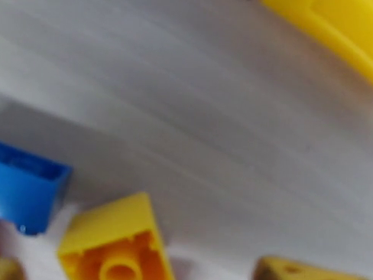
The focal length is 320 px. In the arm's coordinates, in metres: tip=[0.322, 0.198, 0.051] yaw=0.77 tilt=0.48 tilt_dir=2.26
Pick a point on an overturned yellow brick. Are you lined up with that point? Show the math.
Overturned yellow brick: pixel (118, 270)
Where the gripper would land: (149, 268)
Offset right in the image ≈ -0.010 m
Offset up in the image ≈ -0.002 m
Image right, in the arm's axes = (cos(yaw), sin(yaw)) = (cos(0.77), sin(0.77)) = (0.718, 0.696)
Image up, in the arm's axes = (-sin(yaw), cos(yaw)) = (-0.696, 0.718)
Move = offset right × image right + offset up × image up = -0.010 × (0.718, 0.696) + (-0.002) × (-0.696, 0.718) = (-0.006, -0.008) m
Goal = tip + move = (0.322, 0.198) + (-0.006, -0.008) = (0.316, 0.190) m
Distance to move = √((-0.006)² + (-0.008)²) = 0.010 m
Lined up (within 0.02 m)? 0.010 < 0.02, so yes
